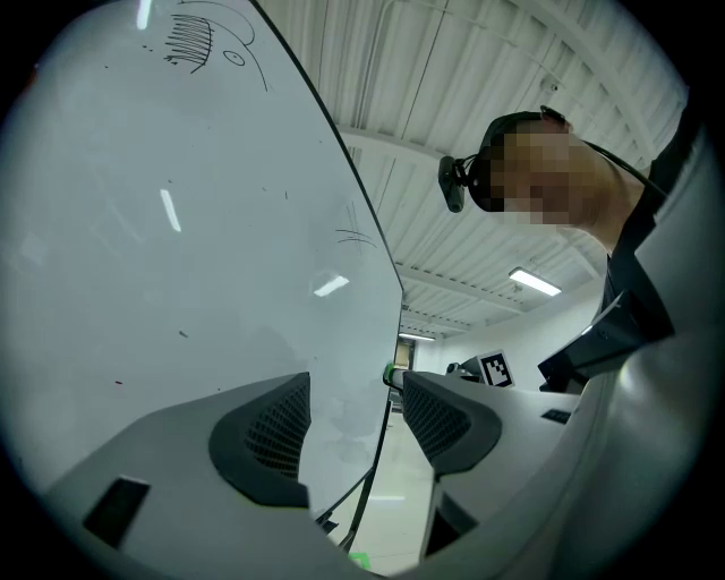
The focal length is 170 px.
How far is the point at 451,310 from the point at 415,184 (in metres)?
3.12

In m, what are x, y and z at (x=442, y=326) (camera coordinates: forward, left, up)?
(4.248, -2.114, -0.994)

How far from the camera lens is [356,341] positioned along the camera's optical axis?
41.1 centimetres

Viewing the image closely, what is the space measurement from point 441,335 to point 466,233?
11.968 feet

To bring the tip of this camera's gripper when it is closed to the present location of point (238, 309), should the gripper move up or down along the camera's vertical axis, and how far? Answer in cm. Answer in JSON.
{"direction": "up", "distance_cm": 3.2}

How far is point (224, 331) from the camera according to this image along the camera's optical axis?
0.14m

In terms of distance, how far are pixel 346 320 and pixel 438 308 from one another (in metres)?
3.82

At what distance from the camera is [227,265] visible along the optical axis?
14.5cm

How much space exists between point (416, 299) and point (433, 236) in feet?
5.93

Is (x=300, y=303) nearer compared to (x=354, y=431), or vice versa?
(x=300, y=303)

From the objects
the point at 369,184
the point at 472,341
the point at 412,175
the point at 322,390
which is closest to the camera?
the point at 322,390

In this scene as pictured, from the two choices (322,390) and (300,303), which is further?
(322,390)

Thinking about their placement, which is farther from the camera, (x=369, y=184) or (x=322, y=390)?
(x=369, y=184)

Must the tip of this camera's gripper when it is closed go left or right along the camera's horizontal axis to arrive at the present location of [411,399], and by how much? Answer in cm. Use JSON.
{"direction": "right", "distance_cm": 2.0}

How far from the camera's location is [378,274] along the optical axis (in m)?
0.57

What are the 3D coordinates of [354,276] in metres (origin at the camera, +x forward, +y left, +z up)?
(0.400, 0.021, 0.030)

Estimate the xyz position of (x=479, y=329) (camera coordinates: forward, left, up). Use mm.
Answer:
(3918, -3066, -1040)

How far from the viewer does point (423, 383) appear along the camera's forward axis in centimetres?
7.8

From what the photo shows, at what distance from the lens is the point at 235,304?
15.2cm

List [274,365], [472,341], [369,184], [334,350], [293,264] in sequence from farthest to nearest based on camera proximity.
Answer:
[472,341], [369,184], [334,350], [293,264], [274,365]

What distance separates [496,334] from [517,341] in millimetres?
579

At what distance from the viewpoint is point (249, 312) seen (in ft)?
0.55

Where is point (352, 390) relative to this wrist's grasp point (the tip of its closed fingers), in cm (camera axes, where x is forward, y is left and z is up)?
(28.6, 3.3, -20.3)

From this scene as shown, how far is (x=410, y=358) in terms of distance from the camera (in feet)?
14.89

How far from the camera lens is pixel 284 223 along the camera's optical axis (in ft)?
0.70

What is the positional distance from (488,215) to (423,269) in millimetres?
1296

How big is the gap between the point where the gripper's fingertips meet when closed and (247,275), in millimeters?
161
